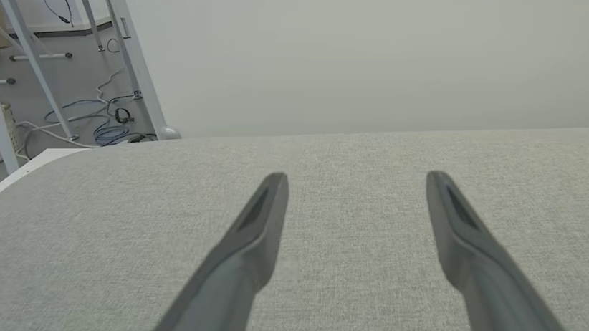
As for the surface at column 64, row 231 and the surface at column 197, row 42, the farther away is the surface at column 197, row 42.
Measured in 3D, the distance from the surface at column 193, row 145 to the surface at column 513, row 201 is 0.350 metres.
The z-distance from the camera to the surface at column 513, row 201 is 0.268 metres.
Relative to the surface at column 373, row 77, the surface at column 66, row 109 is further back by 1.043 metres.
